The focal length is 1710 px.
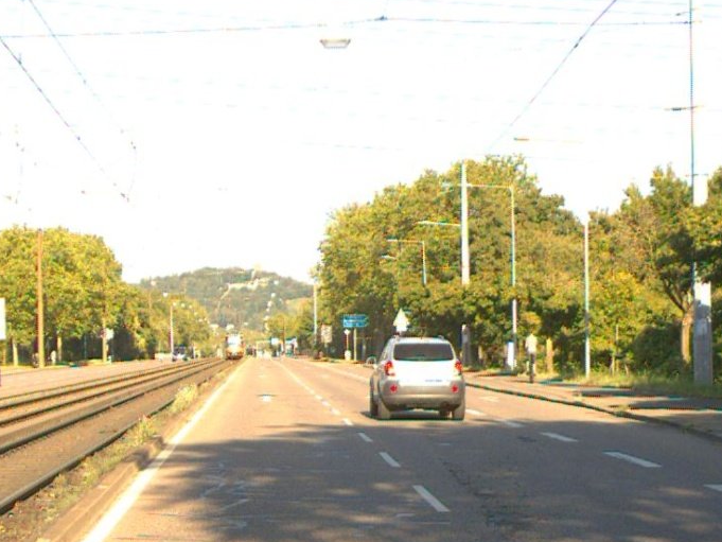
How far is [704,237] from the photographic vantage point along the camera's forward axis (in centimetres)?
4038

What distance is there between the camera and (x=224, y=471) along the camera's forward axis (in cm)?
2148

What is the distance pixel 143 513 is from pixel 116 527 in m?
1.15

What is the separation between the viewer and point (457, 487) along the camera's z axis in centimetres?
1917

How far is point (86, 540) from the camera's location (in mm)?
13898

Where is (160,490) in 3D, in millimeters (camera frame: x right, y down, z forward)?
(-2220, 2317, 18825)

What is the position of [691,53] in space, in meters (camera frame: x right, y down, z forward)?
(9.13, -5.70, 47.81)

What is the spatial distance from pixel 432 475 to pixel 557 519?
499 centimetres

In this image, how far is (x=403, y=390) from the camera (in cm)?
3481

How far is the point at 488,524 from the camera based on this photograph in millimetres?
15222

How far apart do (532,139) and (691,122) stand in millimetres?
15609

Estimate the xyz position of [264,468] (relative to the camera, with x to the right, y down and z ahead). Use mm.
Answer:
(-1258, 2438, 22078)

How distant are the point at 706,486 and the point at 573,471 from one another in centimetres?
250

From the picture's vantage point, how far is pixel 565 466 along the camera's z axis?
22217mm

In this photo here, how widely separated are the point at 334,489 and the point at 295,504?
1.90 m

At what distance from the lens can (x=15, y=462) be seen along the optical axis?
25.8 meters

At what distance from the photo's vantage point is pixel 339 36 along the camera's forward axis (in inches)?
1471
